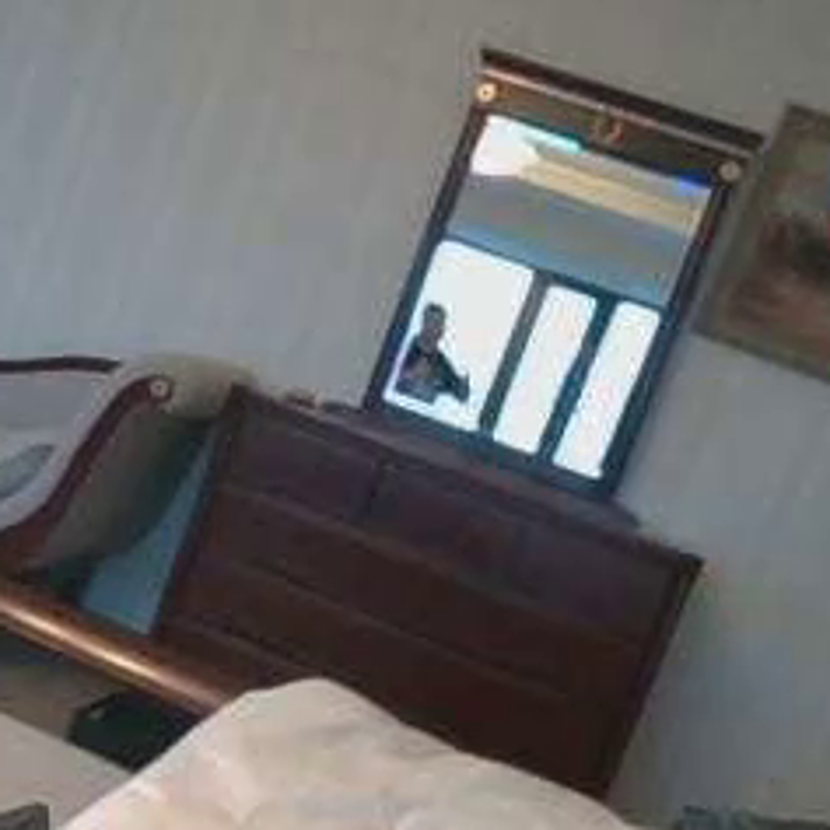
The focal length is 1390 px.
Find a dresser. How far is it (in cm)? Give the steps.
Position in the image: (492, 604)
Edge pixels: (198, 513), (657, 664)
Size in pixels = sqrt((657 - 198)**2 + (664 - 513)**2) = 483 px
Real size ~ 148.9 cm
Distance from the camera = focal length * real size / size in pixels = 1390 * 148.9 / 483 = 428.5 cm
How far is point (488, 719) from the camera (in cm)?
425.5
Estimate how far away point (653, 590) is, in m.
4.11
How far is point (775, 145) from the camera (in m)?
4.61
